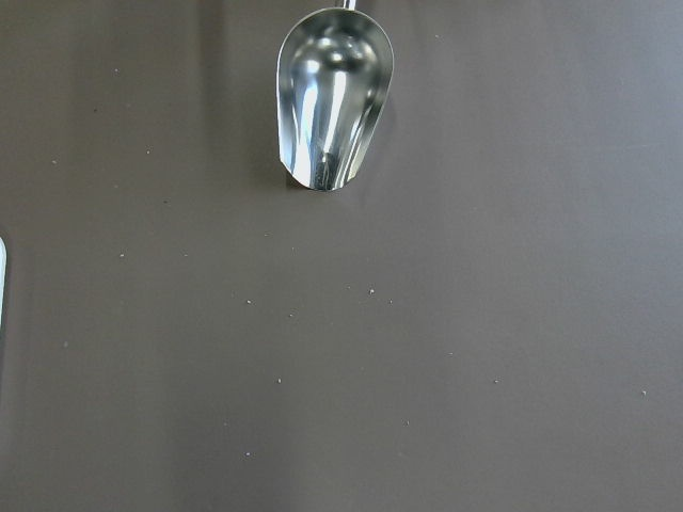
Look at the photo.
(1) The metal scoop at 330,95 — depth? Use mm.
Solution: 424
(2) How far away from the viewer does pixel 283,68 sit? Use mm.
Solution: 413
(3) Tell me the distance between the camera and pixel 69,235. Use mm.
Solution: 427
(4) what is distance of pixel 447,131 to the camera
Use mm.
Solution: 435
(5) How far from the camera would you say pixel 523,318 is? Use mm.
Solution: 398
(6) depth from camera for pixel 236,227
Use mm.
Solution: 423
(7) Judging from the image, how far is pixel 523,318 from the metal scoop at 330,95? Use mm.
Solution: 246
